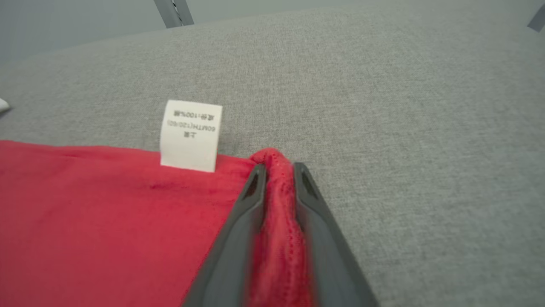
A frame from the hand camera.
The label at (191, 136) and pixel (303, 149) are 0.055m apart.
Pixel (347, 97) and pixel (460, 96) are 0.071m apart.
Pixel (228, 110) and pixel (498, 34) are 0.250m apart.
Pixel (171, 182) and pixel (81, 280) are 0.049m apart.
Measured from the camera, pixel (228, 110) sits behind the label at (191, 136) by 0.037m.
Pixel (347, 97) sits 0.132m from the camera.
